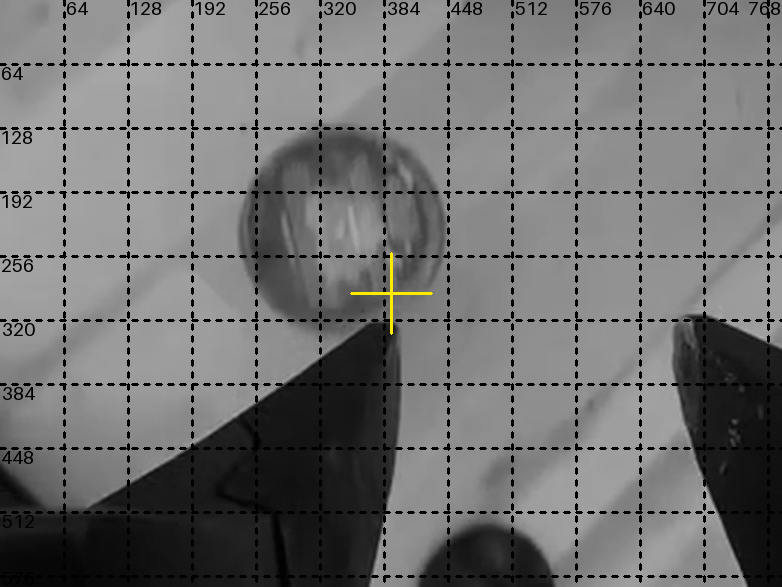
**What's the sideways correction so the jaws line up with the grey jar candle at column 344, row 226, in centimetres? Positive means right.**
-5.5

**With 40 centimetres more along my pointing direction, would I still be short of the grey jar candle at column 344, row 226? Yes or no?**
No

